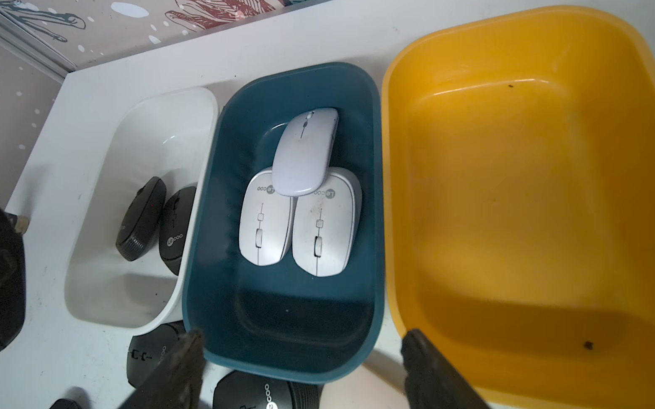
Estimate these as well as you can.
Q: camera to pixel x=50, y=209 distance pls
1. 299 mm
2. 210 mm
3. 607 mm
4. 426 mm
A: 4
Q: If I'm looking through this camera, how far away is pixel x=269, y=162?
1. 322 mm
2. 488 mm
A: 1
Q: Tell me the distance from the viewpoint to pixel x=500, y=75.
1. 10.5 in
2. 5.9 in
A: 1
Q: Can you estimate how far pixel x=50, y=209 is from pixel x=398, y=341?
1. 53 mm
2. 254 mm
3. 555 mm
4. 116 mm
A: 3
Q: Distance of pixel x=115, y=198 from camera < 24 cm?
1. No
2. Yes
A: 1
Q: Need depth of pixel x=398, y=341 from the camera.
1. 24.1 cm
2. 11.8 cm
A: 1
